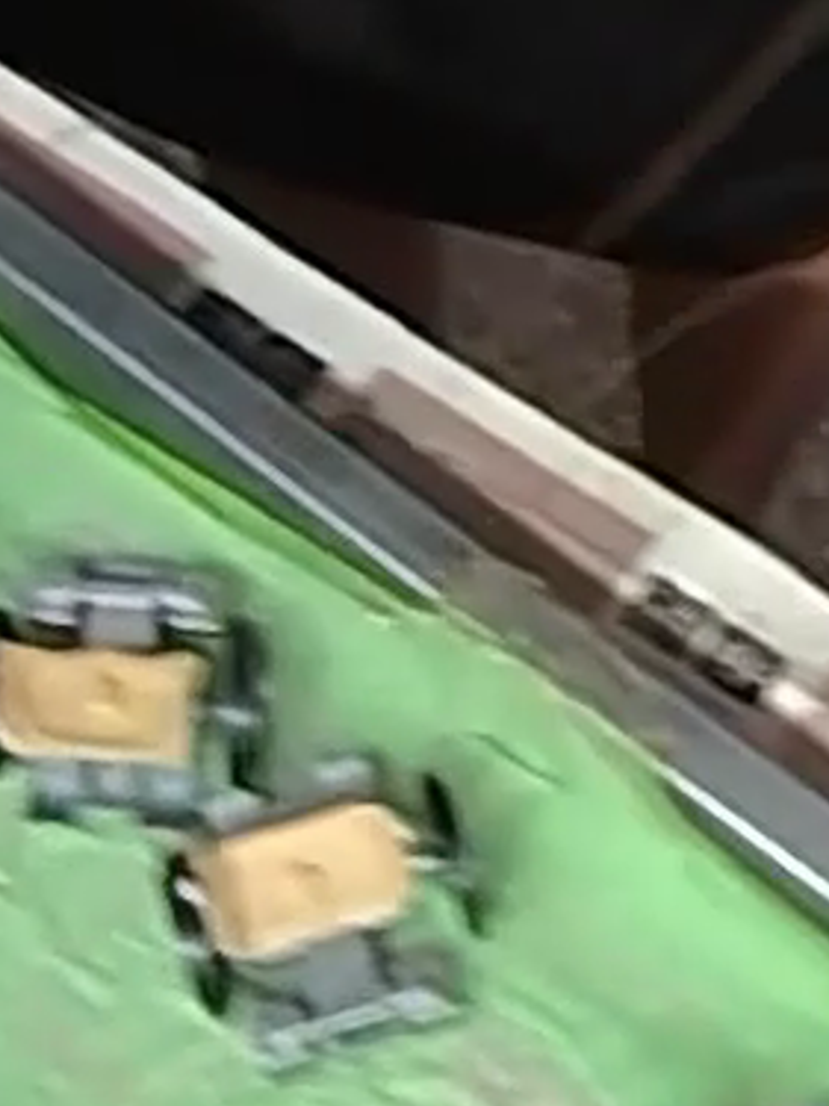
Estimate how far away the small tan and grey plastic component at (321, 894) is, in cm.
35.1
